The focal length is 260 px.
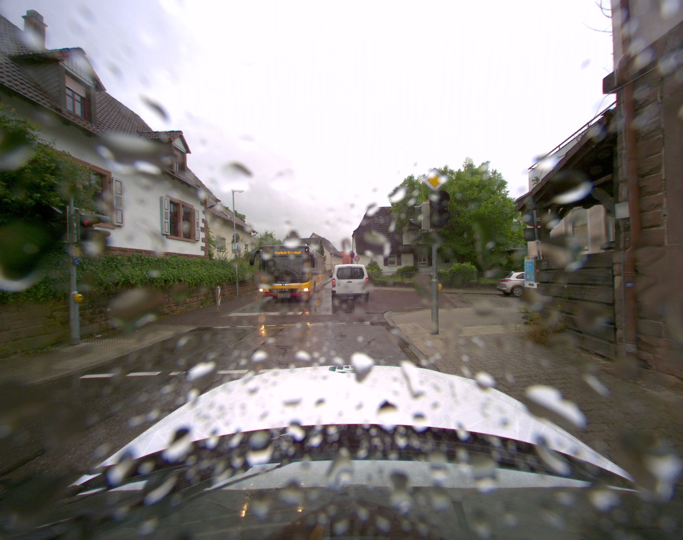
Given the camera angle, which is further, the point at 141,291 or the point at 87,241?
the point at 141,291

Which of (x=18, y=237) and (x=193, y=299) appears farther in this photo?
(x=193, y=299)

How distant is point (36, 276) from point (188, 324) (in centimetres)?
354

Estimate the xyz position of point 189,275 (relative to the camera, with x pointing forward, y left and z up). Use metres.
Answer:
(10.55, 6.49, -0.28)

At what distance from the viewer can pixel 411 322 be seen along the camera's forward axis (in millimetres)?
7217

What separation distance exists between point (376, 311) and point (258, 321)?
4.18 metres

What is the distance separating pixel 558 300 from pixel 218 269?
13.6 metres

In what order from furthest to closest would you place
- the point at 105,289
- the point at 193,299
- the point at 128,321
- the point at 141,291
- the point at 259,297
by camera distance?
the point at 259,297
the point at 193,299
the point at 141,291
the point at 128,321
the point at 105,289

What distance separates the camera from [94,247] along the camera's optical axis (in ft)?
23.0

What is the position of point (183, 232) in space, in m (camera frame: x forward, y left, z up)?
(13.88, 8.85, 1.90)

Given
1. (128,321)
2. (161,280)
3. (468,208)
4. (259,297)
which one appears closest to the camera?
(128,321)

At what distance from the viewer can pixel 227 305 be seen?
11378 mm

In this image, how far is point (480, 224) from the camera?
22023 millimetres

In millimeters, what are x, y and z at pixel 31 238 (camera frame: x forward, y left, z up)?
(5806, 7151, 674)

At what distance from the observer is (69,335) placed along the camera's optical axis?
19.6 feet

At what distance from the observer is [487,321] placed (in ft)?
22.6

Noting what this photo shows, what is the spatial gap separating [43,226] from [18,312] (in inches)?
70.3

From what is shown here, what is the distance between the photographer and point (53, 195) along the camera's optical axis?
476cm

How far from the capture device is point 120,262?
25.2ft

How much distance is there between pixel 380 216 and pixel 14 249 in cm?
3097

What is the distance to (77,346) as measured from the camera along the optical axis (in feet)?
18.8

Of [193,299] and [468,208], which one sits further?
[468,208]

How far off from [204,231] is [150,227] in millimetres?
4258
